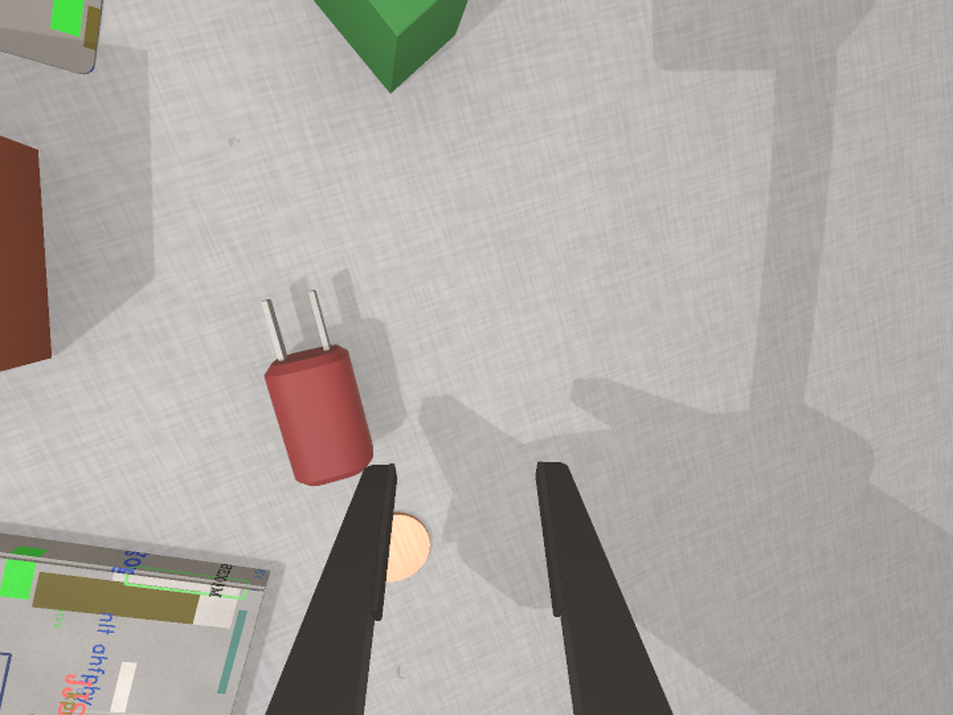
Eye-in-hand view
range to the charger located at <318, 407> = 13.1 cm
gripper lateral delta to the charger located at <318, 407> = 4.0 cm to the left
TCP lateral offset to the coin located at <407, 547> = 2.1 cm to the left
